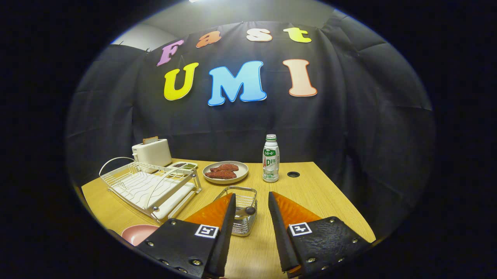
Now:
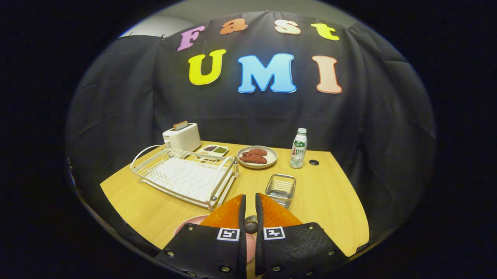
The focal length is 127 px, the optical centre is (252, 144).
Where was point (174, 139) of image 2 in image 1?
[141, 152]
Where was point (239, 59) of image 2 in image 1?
[210, 72]
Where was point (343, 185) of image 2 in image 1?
[332, 195]
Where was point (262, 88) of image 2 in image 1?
[232, 99]
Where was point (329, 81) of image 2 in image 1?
[302, 84]
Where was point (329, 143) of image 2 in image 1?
[311, 152]
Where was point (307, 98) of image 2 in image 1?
[280, 104]
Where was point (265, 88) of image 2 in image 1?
[234, 98]
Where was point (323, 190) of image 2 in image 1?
[305, 206]
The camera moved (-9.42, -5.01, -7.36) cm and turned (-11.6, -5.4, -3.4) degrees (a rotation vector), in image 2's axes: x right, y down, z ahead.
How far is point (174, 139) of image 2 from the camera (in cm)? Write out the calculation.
Match in image 1: (141, 152)
Lens distortion: too large to triangulate
Estimated depth ≈ 54.8 cm
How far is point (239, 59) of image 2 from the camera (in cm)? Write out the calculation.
Match in image 1: (210, 72)
Lens distortion: too large to triangulate
Estimated depth ≈ 62.9 cm
